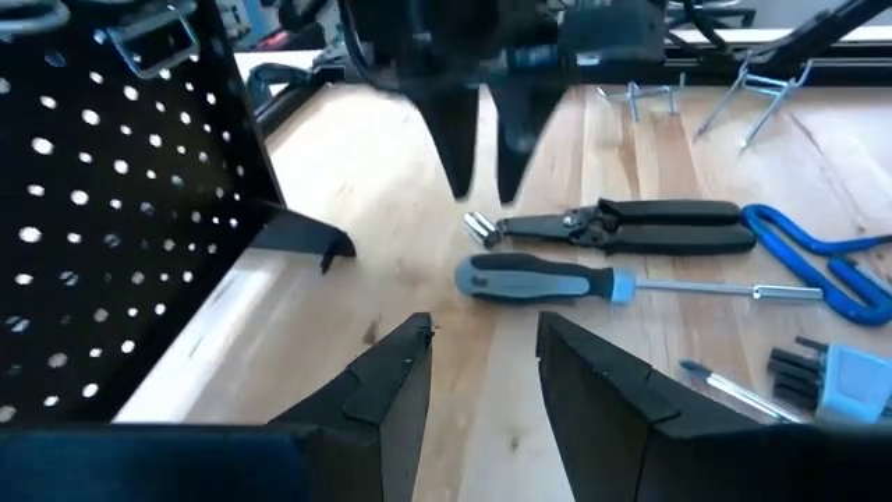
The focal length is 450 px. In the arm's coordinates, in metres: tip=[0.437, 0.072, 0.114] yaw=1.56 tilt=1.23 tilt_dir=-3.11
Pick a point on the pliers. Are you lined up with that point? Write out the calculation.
Pliers: pixel (655, 222)
Where the gripper would land, going straight down: below the image
Error right in the image ≈ 0.118 m
Error up in the image ≈ 0.178 m
Image right, in the arm's axes = (cos(yaw), sin(yaw)) = (cos(1.56), sin(1.56)) = (0.011, 1.000)
Image up, in the arm's axes = (-sin(yaw), cos(yaw)) = (-1.000, 0.011)
Move = error right * image right + error up * image up = 0.118 * (0.011, 1.000) + 0.178 * (-1.000, 0.011) = (-0.177, 0.120) m
New position = tip + move = (0.437, 0.072) + (-0.177, 0.120) = (0.260, 0.192) m
Length of the move = sqrt((-0.177)^2 + 0.120^2) = 0.214 m
Lined up (within 0.02 m)? 0.214 >= 0.02, so no
